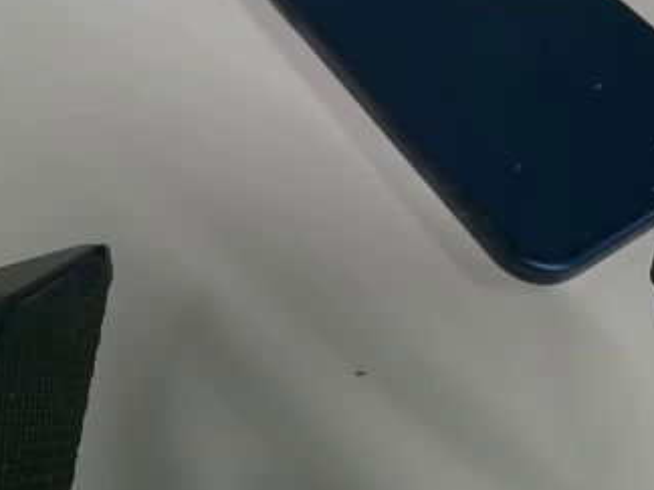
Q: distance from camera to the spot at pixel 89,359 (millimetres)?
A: Roughly 98 mm
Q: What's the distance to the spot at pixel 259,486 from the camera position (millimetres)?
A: Roughly 145 mm
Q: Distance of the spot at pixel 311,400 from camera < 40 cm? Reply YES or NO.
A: YES
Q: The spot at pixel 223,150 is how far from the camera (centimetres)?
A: Roughly 18.6 cm
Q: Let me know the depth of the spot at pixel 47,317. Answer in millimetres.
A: Roughly 82 mm
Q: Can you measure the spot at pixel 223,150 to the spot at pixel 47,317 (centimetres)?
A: Roughly 10.8 cm
